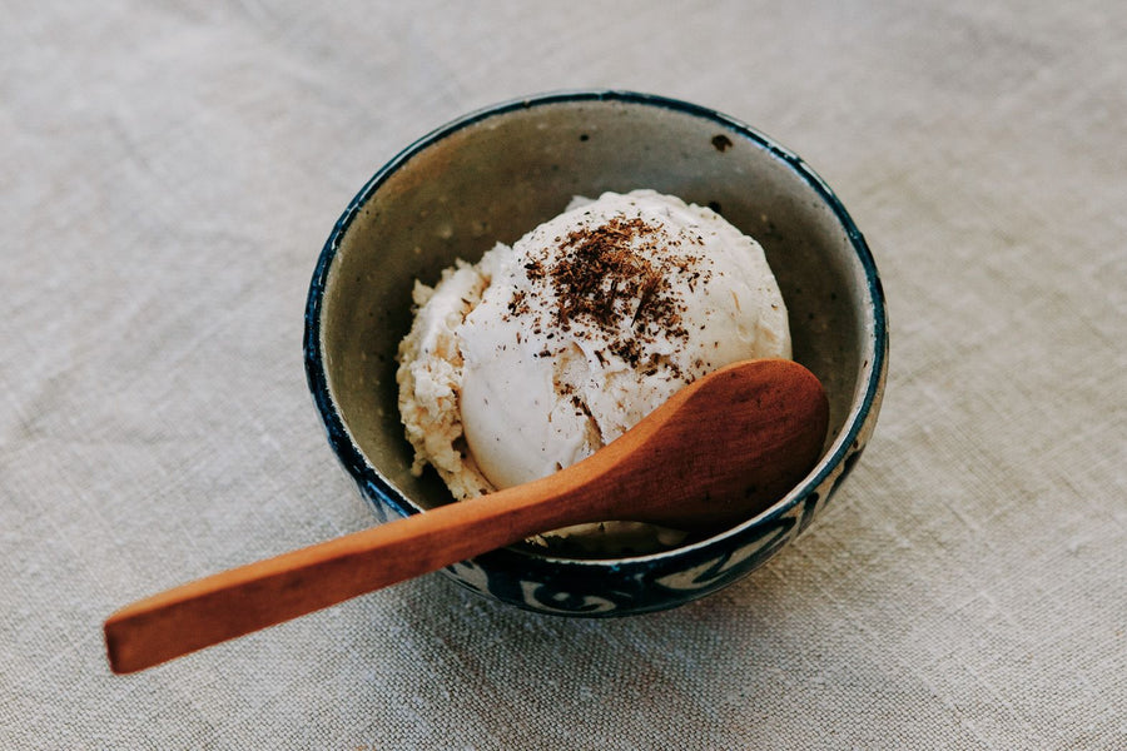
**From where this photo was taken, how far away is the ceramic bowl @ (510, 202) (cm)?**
The ceramic bowl @ (510, 202) appears at a camera distance of 35.1 cm.

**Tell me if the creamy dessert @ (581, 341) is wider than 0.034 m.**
yes

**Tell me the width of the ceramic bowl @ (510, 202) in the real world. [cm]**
A gripper closing on the ceramic bowl @ (510, 202) needs an opening of about 11.4 cm.

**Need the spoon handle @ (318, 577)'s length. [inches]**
At its longest, the spoon handle @ (318, 577) measures roughly 3.1 in.

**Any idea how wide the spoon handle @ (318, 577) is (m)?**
A gripper closing on the spoon handle @ (318, 577) needs an opening of about 0.010 m.

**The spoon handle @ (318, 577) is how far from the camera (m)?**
From the lens, the spoon handle @ (318, 577) is about 0.254 m away.

